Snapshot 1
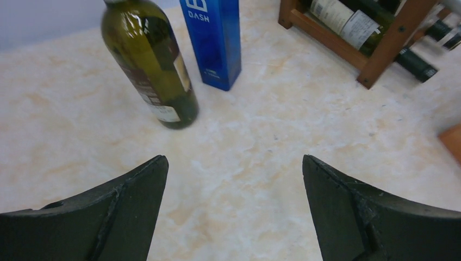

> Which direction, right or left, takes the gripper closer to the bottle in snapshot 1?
left
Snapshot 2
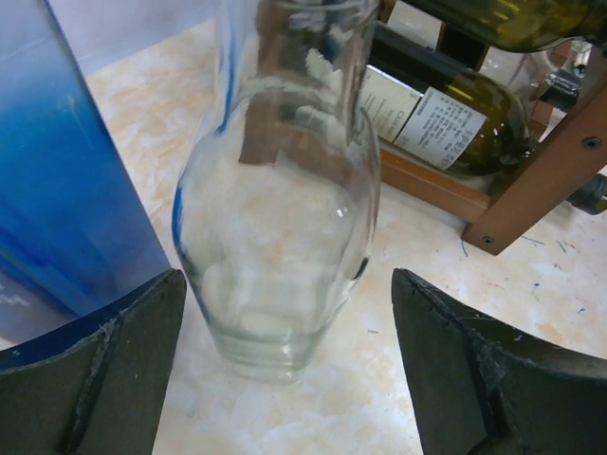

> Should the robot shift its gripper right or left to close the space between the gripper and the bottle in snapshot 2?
right
